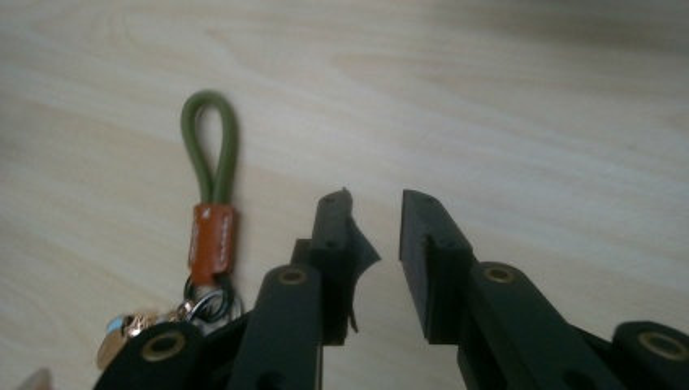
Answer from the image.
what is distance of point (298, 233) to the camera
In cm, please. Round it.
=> ~17 centimeters
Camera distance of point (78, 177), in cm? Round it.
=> ~22 centimeters
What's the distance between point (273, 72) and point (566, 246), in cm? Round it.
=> ~16 centimeters
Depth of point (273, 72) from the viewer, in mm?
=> ~188 millimeters
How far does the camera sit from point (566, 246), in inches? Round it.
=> ~5 inches
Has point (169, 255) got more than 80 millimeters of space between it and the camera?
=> Yes
